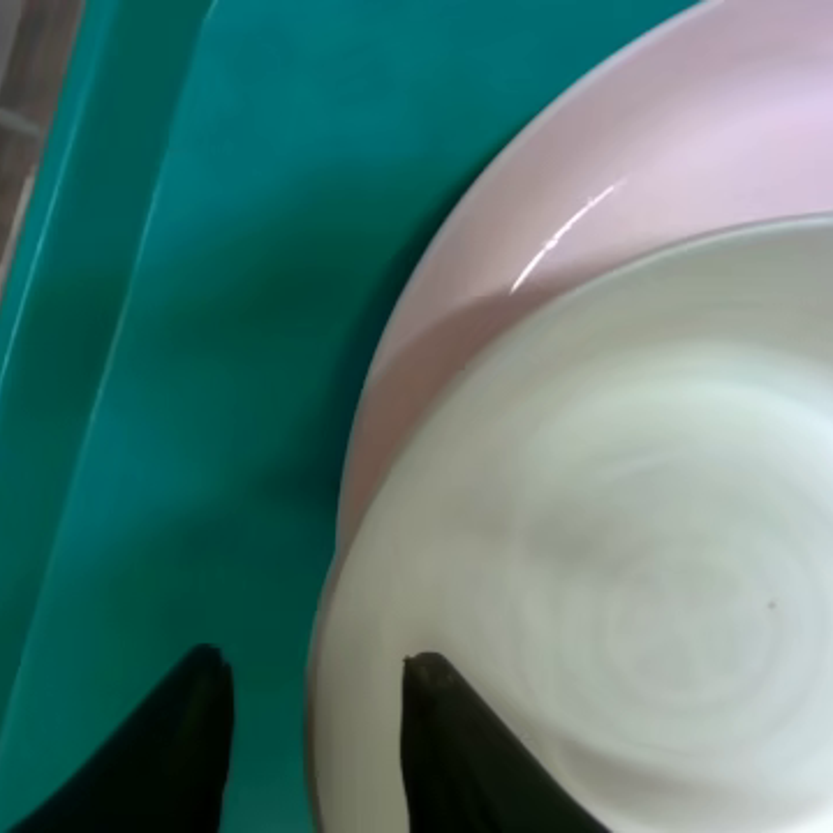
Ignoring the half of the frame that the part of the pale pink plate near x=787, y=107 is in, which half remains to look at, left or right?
Left
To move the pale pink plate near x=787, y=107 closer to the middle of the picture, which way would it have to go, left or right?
Left
